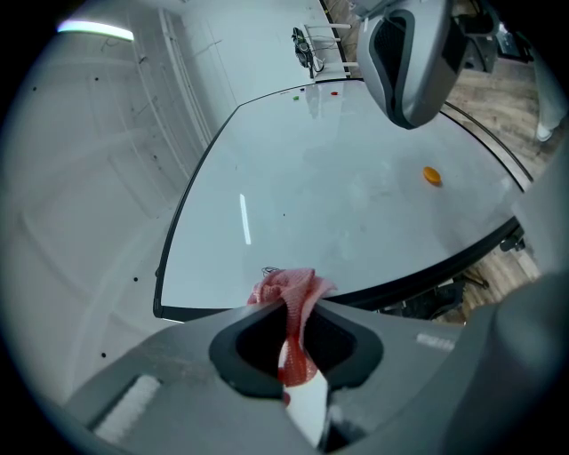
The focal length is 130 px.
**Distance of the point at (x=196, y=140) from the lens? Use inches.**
76.5 inches.

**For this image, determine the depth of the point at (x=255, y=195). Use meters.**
0.202 meters.

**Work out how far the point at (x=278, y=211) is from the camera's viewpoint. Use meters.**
0.176 meters.

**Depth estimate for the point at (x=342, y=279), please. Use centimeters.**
12.0 centimeters.

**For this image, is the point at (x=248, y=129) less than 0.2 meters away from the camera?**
No.

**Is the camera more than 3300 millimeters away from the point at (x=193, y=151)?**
No.

